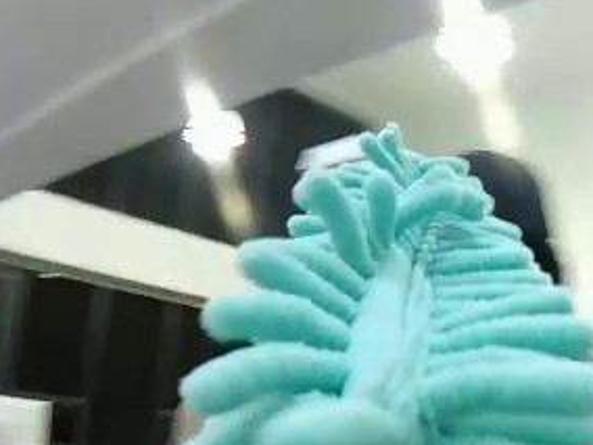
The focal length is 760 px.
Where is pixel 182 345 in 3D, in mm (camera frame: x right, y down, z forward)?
(-861, 914, 5607)

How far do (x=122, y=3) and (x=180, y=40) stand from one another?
0.251m

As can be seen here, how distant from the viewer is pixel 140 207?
17.232 feet

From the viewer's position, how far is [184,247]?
5375mm

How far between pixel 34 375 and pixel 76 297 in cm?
62.1

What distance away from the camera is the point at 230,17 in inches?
92.99

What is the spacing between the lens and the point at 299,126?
5.231 meters

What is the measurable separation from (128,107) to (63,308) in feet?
8.532

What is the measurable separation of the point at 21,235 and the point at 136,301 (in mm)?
1048

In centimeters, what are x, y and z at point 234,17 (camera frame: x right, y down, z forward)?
(-20.3, -65.1, 236.2)

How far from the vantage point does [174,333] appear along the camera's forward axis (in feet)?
18.311

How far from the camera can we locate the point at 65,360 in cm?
506.8

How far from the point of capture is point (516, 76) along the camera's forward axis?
4.333 m

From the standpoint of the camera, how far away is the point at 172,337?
5.559 metres

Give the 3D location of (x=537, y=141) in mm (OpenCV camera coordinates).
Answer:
(1499, -519, 4571)

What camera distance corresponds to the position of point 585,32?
3.940m
